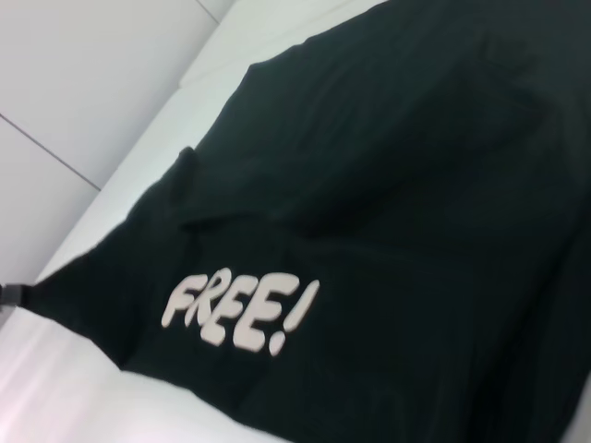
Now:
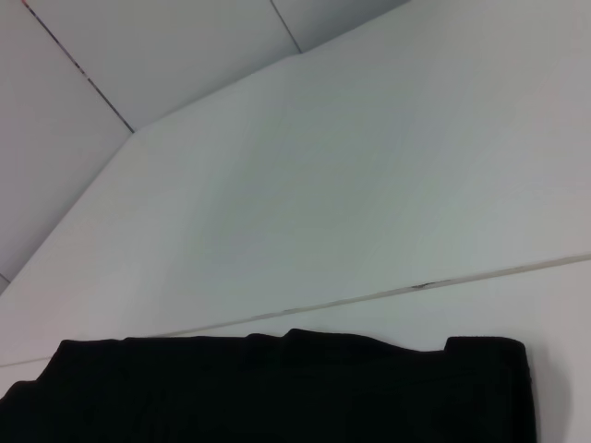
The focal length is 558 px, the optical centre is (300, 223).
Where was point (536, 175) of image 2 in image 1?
out of view
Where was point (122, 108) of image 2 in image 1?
out of view
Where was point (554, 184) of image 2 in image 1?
out of view
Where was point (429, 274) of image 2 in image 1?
out of view
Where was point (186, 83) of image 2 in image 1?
out of view
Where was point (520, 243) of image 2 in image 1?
out of view
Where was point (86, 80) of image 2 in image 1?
out of view
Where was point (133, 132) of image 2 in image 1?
out of view
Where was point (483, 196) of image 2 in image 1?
out of view
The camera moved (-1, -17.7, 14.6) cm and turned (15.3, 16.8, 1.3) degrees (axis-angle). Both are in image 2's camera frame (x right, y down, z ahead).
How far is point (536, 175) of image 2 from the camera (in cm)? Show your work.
In image 1: out of view, so can't triangulate
Depth: about 41.0 cm
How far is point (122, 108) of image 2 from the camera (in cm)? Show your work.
In image 1: out of view, so can't triangulate
Depth: about 109.2 cm
